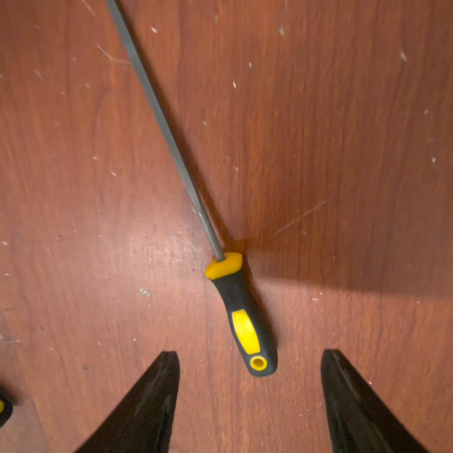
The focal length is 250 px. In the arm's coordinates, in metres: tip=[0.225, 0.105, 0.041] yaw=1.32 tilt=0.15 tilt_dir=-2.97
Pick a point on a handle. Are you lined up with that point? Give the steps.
Handle: pixel (242, 310)
Spot straight below the gripper: (259, 325)
Offset right in the image ≈ -0.008 m
Offset up in the image ≈ 0.007 m
Image right, in the arm's axes = (cos(yaw), sin(yaw)) = (cos(1.32), sin(1.32)) = (0.248, 0.969)
Image up, in the arm's axes = (-sin(yaw), cos(yaw)) = (-0.969, 0.248)
Move = offset right · image right + offset up · image up = -0.008 · (0.248, 0.969) + 0.007 · (-0.969, 0.248) = (-0.009, -0.006) m
New position = tip + move = (0.225, 0.105) + (-0.009, -0.006) = (0.216, 0.099) m
Distance to move = √((-0.009)² + (-0.006)²) = 0.011 m
Lined up (within 0.02 m)? 0.011 < 0.02, so yes
